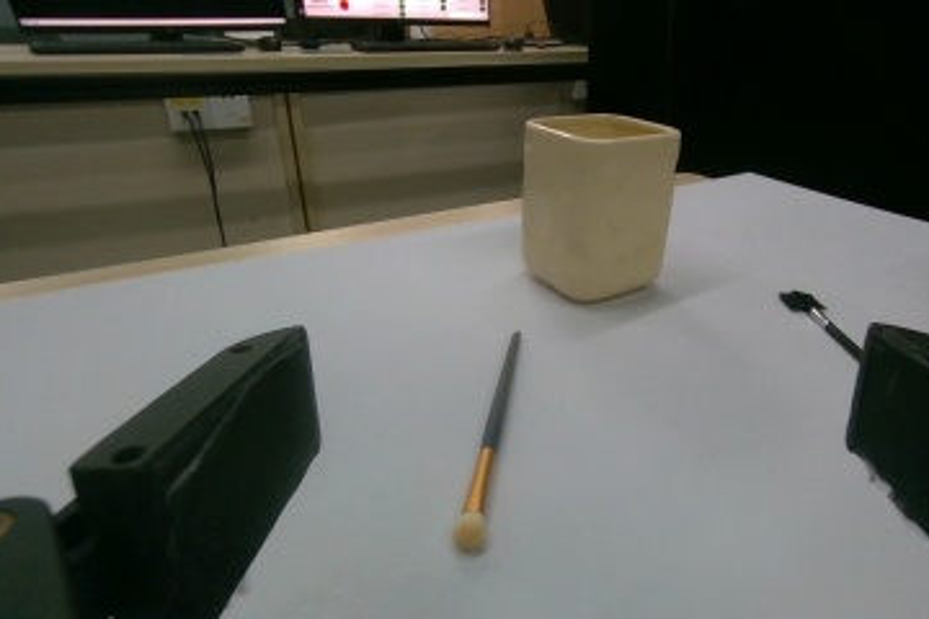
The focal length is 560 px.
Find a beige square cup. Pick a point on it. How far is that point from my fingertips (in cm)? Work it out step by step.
Where the fingertips would meet: at (572, 347), depth ≈ 11.4 cm
Beige square cup: at (602, 158), depth ≈ 32.8 cm
Ahead = object depth − fingertip depth = 32.8 − 11.4 = 21.4 cm
Right of the fingertips ≈ 3.6 cm
Down from the fingertips ≈ -9.6 cm
Distance = √(ahead² + right² + down²) = √(21.4² + 3.6² + (-9.6)²) = 23.7 cm
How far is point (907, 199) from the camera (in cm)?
100.4
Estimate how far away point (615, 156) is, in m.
0.331
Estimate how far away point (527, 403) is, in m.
0.285
